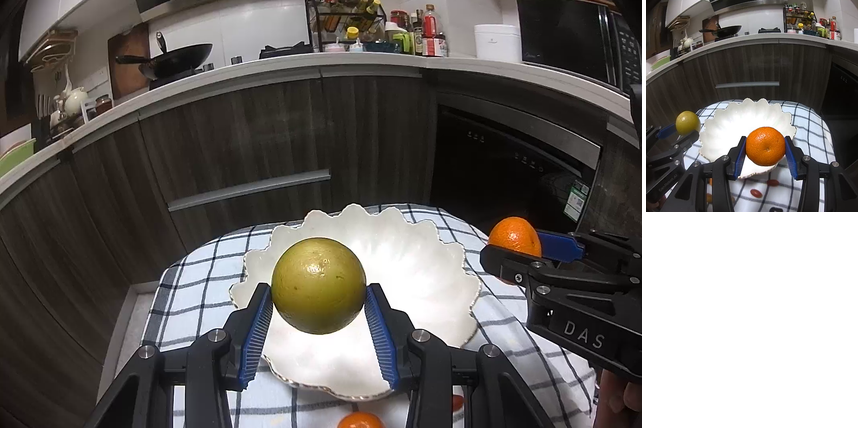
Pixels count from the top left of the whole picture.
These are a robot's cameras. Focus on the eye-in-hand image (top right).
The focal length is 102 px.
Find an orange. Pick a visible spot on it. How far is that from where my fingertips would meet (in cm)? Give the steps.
Where the fingertips would meet: at (766, 139), depth: about 12.9 cm
Orange: at (765, 145), depth: about 9.6 cm
Ahead = object depth - fingertip depth = 9.6 - 12.9 = -3.3 cm
Right of the fingertips: about -0.1 cm
Down from the fingertips: about -0.3 cm
Total distance = sqrt(ahead^2 + right^2 + down^2) = sqrt((-3.3)^2 + (-0.1)^2 + (-0.3)^2) = 3.3 cm
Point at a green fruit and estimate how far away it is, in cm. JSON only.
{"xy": [688, 122], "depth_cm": 12.1}
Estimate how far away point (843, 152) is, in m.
0.457
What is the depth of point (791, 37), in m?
0.536
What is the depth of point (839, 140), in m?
0.520
